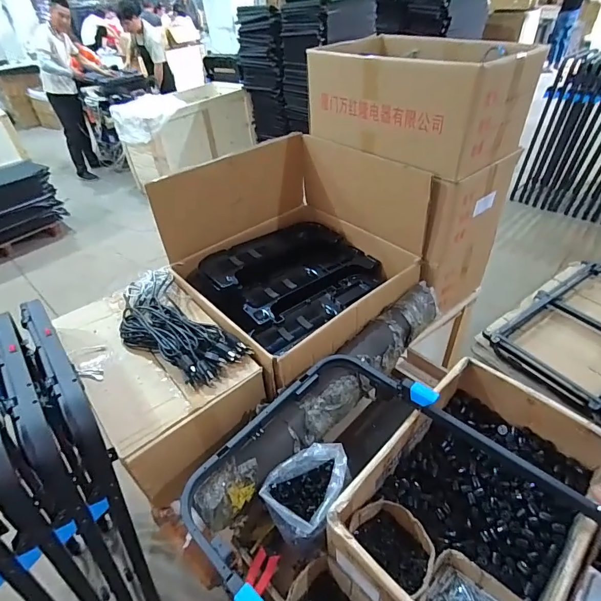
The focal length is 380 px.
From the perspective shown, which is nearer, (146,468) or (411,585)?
(411,585)

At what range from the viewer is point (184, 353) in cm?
89.3

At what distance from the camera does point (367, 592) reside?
70.5 centimetres

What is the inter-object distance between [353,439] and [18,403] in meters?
0.78

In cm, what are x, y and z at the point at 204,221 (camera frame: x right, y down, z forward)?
(-29.8, -24.4, 117.8)

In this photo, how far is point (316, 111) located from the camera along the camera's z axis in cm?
119.7

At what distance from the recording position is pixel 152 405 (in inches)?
33.01

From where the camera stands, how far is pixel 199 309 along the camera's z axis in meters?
1.07

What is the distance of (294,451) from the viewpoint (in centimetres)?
81.7

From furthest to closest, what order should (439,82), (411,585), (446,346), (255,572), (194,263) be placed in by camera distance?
1. (446,346)
2. (194,263)
3. (439,82)
4. (255,572)
5. (411,585)

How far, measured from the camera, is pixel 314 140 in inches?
49.54

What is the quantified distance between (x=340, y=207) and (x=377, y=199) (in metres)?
0.18

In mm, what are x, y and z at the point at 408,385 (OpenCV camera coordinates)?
(231, 181, 814)

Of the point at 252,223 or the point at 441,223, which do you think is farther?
the point at 252,223

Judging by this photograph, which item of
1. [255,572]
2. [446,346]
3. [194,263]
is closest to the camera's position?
[255,572]

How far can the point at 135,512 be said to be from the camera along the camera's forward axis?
1.41m

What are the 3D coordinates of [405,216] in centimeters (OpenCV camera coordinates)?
(30.8, -24.7, 111.7)

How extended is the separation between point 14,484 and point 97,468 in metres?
0.13

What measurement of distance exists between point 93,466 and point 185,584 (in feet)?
3.18

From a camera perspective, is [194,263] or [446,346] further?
[446,346]

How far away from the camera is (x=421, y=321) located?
1.09 meters

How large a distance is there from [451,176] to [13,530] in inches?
46.07

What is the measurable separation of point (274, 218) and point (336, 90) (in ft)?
1.47
